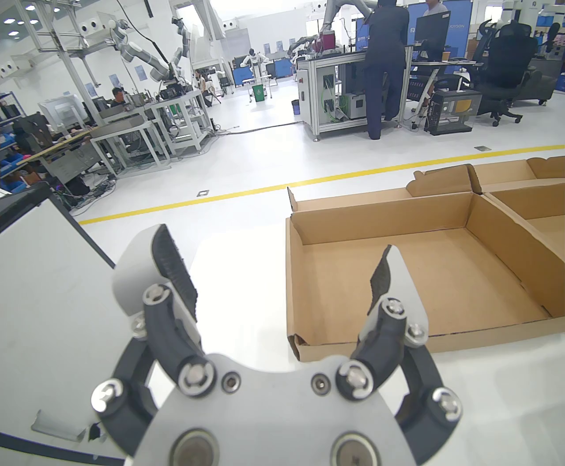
> At what distance from the camera does the point at (358,176) appear?
A: 203cm
B: 92cm
A
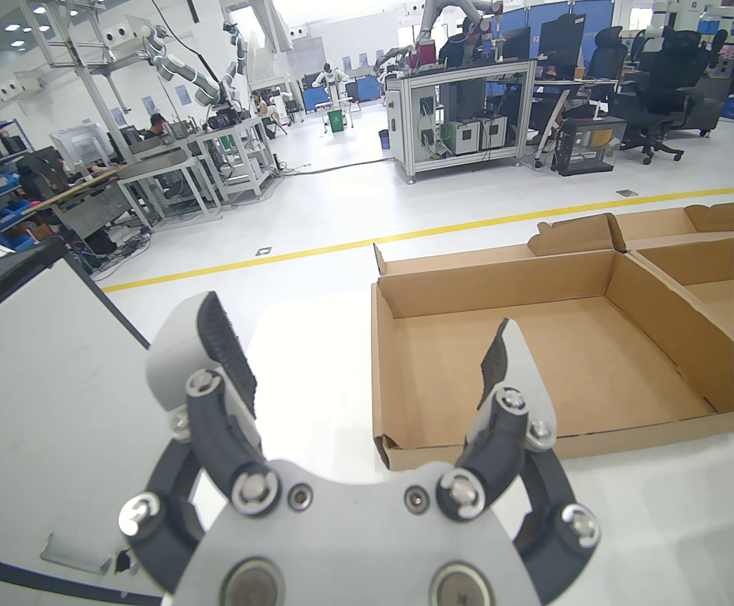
> At what distance from the camera does the point at (387,446) appear?
A: 21cm
B: 12cm
A
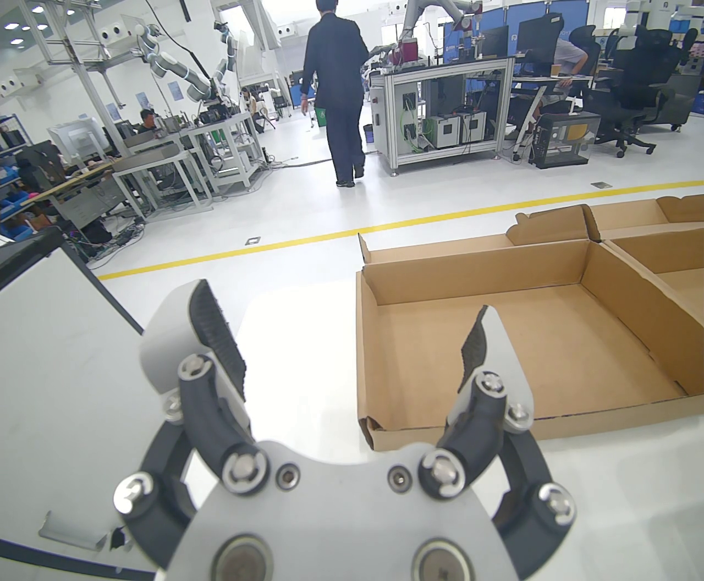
> At what distance from the camera does the point at (97,81) appear?
A: 303cm
B: 547cm
C: 988cm
D: 1783cm
A
